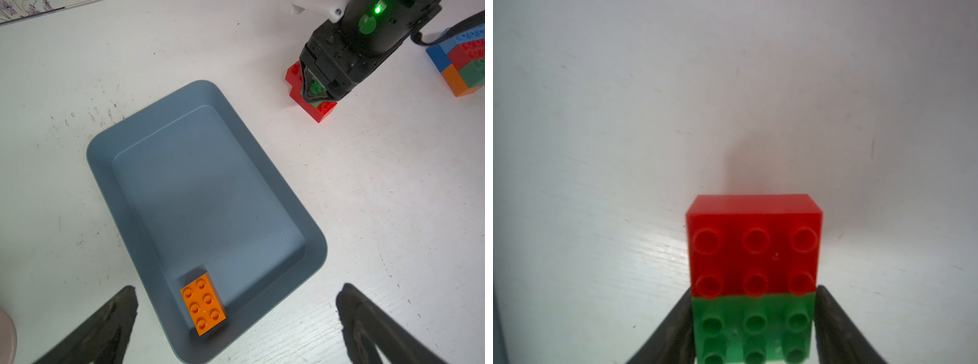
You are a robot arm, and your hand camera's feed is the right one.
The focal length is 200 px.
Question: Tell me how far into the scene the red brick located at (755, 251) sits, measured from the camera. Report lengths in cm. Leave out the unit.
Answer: 6.5

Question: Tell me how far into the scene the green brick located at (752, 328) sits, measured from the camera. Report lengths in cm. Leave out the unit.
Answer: 7.3

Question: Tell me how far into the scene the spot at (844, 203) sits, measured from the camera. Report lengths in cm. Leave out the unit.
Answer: 10.6

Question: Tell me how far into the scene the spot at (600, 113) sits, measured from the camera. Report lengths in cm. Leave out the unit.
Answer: 9.7

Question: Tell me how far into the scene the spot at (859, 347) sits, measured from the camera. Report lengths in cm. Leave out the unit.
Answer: 5.8

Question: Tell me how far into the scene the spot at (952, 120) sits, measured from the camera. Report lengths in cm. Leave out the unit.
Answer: 9.3

